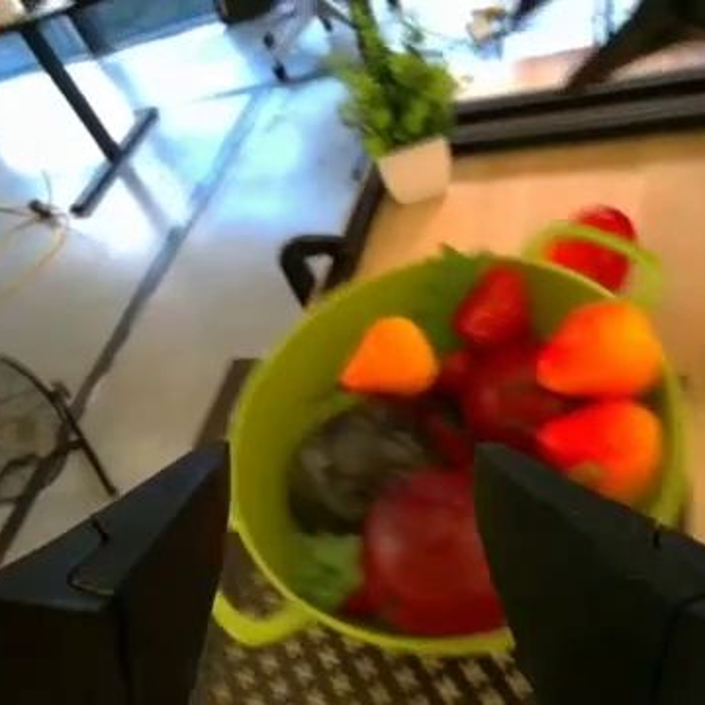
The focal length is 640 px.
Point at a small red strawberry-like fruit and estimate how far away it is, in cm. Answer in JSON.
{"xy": [602, 441], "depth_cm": 19.2}
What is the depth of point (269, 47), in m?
3.139
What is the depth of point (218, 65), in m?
3.259
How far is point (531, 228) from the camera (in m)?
0.564
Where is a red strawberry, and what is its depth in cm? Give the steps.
Location: (492, 314)
Endpoints: (491, 269), (491, 347)
Apparent size = 347 − 269 = 78 px
Actual size ≈ 3.0 cm
Distance from the camera = focal length × actual size / apparent size = 640 × 3.0 / 78 = 24.6 cm
